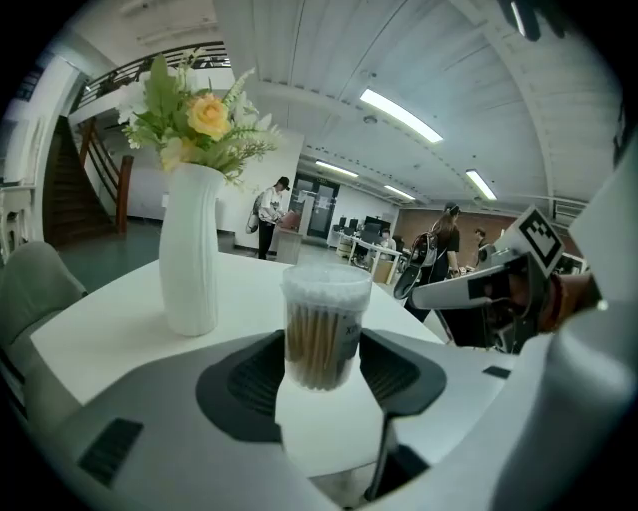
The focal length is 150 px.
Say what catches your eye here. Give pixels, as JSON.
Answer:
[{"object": "staircase", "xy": [72, 188]}]

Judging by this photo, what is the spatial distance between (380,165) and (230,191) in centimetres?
374.0

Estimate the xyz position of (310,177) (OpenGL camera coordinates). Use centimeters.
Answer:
(-29.8, 274.0, -495.0)

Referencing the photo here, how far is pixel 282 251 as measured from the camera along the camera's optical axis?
7.870 feet

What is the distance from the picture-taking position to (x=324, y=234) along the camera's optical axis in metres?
5.546

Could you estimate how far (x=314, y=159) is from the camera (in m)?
3.978

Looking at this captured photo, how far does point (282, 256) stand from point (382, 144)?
299.3cm

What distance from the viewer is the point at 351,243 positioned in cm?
477.2

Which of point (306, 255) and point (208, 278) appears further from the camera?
point (306, 255)

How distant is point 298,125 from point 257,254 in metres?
2.896

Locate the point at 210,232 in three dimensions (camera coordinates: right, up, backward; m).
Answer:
(-0.144, 0.031, -0.175)

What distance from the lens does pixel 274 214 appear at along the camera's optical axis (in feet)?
8.448

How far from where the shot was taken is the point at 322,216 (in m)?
5.390

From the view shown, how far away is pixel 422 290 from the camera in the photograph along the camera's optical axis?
13.0 centimetres

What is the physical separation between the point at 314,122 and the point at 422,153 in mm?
2227

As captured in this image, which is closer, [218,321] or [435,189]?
[218,321]

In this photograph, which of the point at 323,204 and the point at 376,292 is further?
the point at 323,204

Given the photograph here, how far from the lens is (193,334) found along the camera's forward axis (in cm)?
16.9
